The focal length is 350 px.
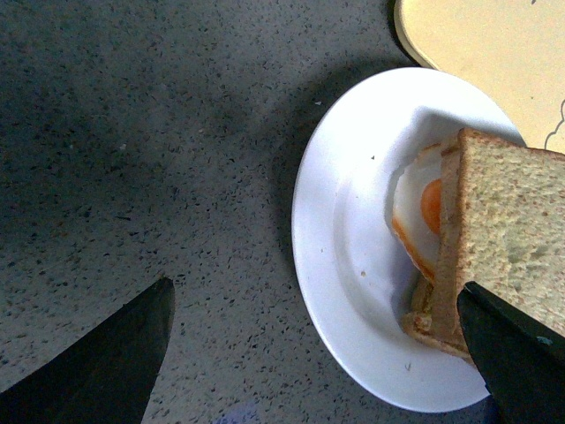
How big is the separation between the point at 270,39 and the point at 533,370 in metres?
0.205

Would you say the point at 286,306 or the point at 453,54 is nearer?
the point at 286,306

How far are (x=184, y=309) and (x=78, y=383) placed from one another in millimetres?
114

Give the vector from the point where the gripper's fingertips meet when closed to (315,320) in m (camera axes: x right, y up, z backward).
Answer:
(0.007, -0.029, -0.071)

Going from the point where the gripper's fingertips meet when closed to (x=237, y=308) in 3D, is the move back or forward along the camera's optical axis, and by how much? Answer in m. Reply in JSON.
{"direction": "forward", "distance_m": 0.083}

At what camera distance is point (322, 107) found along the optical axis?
0.722ft

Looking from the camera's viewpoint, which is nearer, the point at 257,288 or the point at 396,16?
the point at 257,288

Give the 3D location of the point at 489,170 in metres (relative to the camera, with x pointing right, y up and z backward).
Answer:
(0.116, 0.026, -0.195)

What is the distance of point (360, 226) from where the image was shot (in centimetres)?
21.8

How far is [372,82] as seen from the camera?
202 millimetres

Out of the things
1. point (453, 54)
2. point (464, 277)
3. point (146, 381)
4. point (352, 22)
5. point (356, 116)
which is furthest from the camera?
point (453, 54)

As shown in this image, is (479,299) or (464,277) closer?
(479,299)

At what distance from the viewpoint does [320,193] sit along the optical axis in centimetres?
18.9

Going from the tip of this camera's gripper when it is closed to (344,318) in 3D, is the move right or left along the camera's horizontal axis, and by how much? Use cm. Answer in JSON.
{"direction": "right", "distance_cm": 2.5}

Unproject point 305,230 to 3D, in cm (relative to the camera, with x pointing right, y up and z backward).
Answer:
(1.2, -0.7, -17.9)

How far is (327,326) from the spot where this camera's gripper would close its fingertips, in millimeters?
84

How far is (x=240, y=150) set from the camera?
0.195m

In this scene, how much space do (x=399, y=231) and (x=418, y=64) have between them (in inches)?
5.20

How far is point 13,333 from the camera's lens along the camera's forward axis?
0.477ft

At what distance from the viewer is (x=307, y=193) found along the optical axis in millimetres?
182

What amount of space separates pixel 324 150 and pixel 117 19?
125 mm

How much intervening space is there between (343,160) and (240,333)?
0.110 m

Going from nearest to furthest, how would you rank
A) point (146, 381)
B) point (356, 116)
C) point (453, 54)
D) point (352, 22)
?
point (146, 381) < point (356, 116) < point (352, 22) < point (453, 54)

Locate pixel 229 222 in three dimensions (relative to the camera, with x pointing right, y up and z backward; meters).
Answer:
(-0.028, -0.003, -0.188)

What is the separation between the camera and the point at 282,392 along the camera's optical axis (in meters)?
0.189

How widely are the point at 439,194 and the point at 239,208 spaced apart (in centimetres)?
12.2

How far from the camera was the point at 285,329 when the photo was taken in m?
0.194
